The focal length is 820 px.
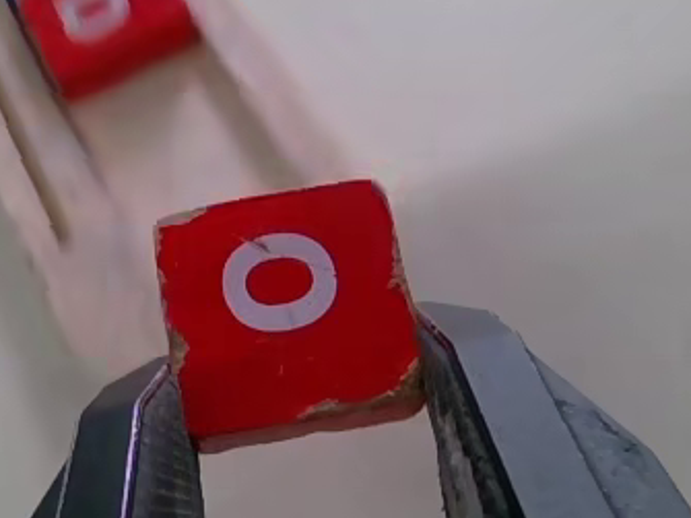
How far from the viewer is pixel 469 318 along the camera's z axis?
0.095 meters

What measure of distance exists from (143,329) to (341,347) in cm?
5.1

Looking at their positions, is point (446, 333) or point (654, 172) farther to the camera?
point (654, 172)

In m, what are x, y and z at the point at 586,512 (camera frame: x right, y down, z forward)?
(0.018, 0.019, 0.064)

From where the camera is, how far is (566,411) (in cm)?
7.3

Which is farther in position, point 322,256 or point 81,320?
point 81,320

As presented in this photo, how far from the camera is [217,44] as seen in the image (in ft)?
0.560

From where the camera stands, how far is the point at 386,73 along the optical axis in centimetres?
17.2

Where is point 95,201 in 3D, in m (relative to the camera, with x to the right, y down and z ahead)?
(-0.047, -0.011, 0.149)

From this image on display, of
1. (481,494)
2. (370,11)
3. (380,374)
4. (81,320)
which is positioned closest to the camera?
(481,494)

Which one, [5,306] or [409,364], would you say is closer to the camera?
[409,364]

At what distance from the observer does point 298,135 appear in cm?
16.2

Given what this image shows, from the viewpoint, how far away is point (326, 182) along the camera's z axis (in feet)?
0.516

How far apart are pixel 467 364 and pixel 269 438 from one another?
29 millimetres

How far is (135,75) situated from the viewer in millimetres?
165

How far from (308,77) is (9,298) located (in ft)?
0.244

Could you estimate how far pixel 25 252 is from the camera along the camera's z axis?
0.464ft

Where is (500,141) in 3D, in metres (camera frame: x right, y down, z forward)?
(0.029, -0.022, 0.166)

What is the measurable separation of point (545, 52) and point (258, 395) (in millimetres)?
113

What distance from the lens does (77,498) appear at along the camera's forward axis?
6.8cm

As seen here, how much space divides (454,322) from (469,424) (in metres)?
0.023

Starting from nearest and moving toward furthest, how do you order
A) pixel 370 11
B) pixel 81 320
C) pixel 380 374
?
pixel 380 374 → pixel 81 320 → pixel 370 11

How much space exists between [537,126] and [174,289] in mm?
94
